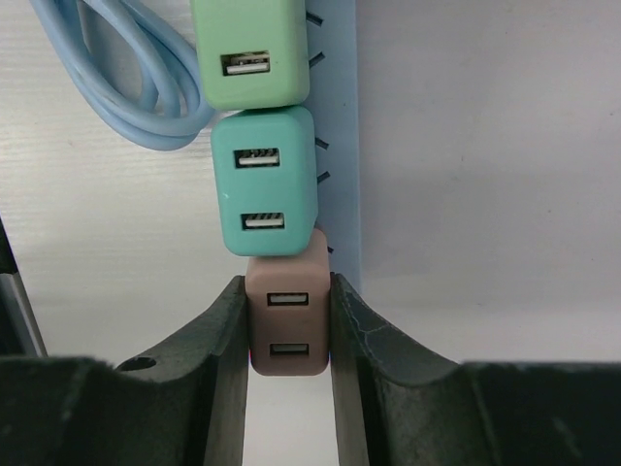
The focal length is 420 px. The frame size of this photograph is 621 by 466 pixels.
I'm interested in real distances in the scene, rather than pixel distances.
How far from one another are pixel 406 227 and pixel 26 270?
0.682ft

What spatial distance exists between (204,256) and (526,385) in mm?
196

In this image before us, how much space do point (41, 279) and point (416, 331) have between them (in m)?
0.210

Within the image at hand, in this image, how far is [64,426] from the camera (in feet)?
0.103

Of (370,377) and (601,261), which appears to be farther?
(601,261)

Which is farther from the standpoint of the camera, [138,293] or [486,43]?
[138,293]

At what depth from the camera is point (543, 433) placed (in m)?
0.032

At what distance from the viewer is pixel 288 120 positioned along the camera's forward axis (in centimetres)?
10.7

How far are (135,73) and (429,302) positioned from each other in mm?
179

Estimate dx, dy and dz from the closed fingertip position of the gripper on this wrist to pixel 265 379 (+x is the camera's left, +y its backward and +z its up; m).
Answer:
(0.019, -0.096, -0.069)

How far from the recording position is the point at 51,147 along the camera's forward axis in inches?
7.82

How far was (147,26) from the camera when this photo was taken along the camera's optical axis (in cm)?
16.9

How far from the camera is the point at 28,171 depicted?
0.671 ft

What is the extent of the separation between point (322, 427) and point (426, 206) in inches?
5.98

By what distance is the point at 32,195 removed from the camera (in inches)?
8.25

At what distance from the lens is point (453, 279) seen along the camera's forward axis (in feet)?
0.696

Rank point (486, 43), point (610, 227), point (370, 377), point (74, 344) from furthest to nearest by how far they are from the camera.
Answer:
point (74, 344)
point (610, 227)
point (486, 43)
point (370, 377)

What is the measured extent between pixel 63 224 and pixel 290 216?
16.0 centimetres

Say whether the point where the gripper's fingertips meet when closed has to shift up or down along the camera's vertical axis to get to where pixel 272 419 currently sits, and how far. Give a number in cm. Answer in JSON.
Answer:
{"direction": "down", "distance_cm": 9.8}

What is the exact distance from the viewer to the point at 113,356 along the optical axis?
0.811 feet

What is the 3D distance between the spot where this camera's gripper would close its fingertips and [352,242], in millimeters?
38

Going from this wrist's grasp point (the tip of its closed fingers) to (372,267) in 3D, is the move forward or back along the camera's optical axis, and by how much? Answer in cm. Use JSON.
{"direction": "forward", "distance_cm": 6.3}

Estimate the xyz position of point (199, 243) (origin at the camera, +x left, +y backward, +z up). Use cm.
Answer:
(5.7, -21.4, -0.5)

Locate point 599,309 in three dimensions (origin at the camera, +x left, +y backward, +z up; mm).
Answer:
(-144, -213, -38)

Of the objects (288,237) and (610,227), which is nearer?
(288,237)

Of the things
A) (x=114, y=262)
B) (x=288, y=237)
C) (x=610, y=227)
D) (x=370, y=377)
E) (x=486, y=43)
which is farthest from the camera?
(x=114, y=262)

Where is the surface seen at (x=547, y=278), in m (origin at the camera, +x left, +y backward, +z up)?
(-0.116, -0.209, -0.022)
